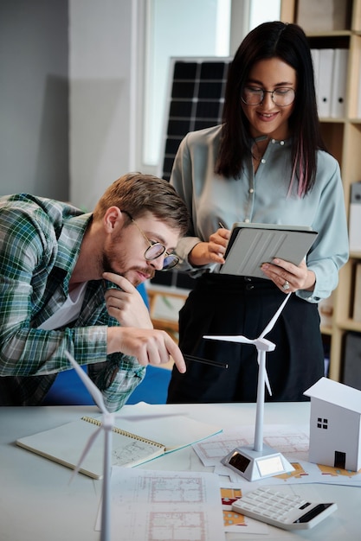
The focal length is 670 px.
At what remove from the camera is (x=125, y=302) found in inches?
64.2

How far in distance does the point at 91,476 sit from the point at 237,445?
34cm

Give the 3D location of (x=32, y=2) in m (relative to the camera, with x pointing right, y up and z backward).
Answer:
(-0.97, 1.76, -4.38)

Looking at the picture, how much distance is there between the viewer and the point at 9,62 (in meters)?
4.32

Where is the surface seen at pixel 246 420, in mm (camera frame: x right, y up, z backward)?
(160, -364, -1625)

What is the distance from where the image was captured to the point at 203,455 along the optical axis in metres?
1.42

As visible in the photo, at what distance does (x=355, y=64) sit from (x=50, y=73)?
7.95 feet

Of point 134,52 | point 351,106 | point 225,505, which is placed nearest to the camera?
point 225,505

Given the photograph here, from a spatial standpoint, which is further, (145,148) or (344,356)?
(145,148)

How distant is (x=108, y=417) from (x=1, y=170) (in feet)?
12.0

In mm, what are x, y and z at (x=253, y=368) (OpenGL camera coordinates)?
(201, -271, -1848)

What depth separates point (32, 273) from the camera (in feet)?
5.18

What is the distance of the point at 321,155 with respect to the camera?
1938 millimetres

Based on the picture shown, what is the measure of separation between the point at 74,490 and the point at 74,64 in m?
3.99

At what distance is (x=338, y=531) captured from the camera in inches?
45.1

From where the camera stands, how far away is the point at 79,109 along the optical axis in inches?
189

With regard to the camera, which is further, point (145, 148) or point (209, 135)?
point (145, 148)

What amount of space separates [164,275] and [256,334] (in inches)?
96.6

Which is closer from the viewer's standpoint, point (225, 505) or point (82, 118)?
point (225, 505)

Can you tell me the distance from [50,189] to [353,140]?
2.47 m

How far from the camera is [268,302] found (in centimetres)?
189

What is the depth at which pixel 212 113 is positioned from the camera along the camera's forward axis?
392 centimetres

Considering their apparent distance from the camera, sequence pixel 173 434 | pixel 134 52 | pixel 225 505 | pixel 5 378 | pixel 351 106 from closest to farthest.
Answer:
pixel 225 505 → pixel 173 434 → pixel 5 378 → pixel 351 106 → pixel 134 52
